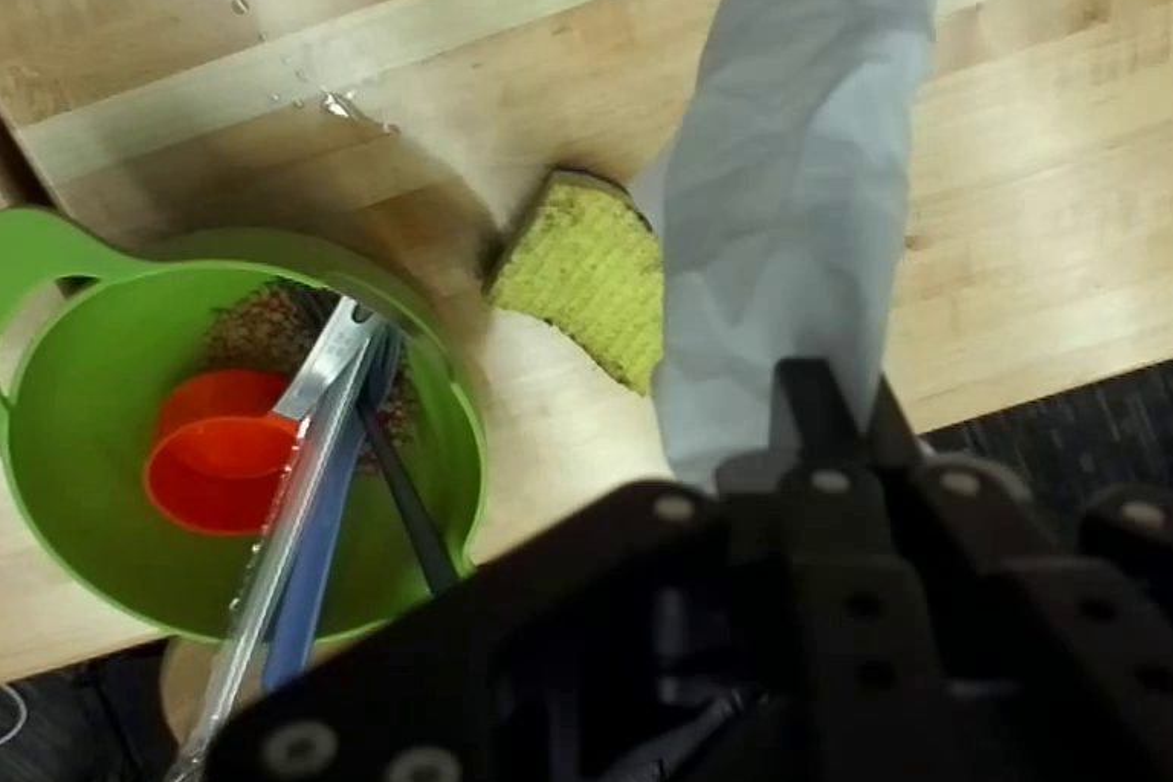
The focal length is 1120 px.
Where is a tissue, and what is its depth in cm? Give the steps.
Location: (796, 138)
Edge pixels: (689, 105), (910, 143)
Apparent span = √((910 - 689)² + (143 - 105)²) = 224 px
Actual span ≈ 3.5 cm
Depth = focal length · actual span / apparent span = 1120 · 3.5 / 224 = 17.5 cm
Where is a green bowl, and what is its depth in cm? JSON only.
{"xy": [75, 443], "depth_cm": 47.5}
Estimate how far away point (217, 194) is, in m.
0.49
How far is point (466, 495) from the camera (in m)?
0.46
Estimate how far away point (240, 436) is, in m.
0.49
